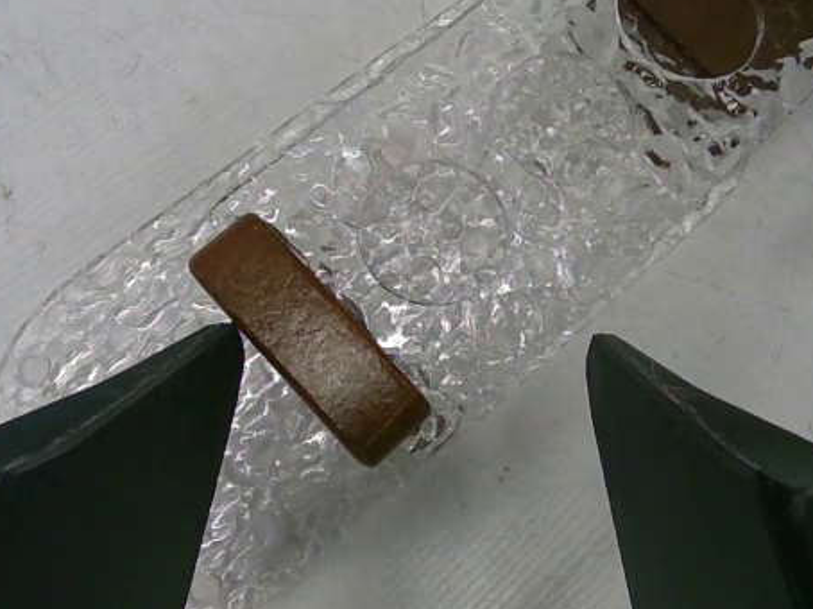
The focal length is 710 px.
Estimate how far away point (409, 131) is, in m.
0.166
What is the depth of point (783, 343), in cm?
24.2
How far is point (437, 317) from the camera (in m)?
0.161
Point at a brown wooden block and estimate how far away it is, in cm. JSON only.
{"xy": [249, 267], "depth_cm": 14.7}
